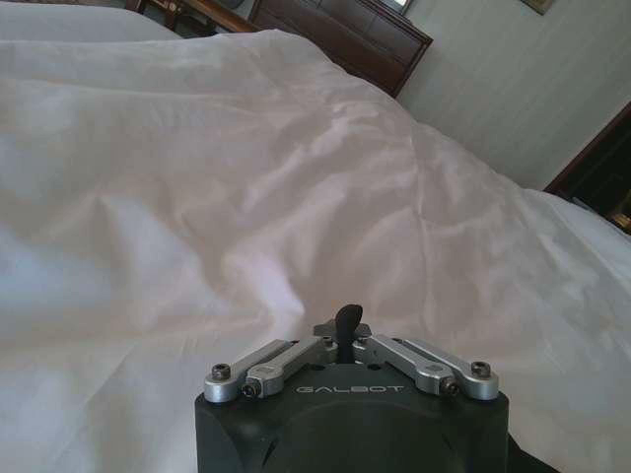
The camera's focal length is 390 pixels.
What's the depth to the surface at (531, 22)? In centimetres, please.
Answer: 266.6 cm
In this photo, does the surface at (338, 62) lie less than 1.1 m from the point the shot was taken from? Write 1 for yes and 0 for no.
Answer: 0
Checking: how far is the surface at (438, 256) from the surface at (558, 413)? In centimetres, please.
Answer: 19.8 cm
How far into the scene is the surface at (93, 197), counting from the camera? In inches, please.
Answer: 10.4 in
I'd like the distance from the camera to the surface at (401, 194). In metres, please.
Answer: 0.588 m
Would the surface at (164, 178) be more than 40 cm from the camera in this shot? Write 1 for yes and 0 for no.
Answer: 0
